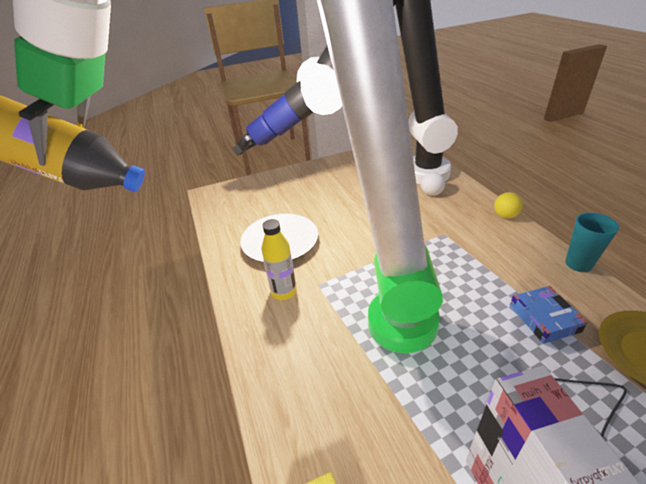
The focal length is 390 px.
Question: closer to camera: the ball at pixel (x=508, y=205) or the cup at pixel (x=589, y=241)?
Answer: The cup

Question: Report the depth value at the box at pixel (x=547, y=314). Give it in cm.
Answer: Around 63.1cm

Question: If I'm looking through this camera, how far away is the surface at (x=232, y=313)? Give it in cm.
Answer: Around 71.6cm

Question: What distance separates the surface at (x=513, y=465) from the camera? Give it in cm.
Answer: Around 38.0cm

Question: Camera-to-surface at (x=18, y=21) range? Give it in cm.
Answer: Around 34.6cm

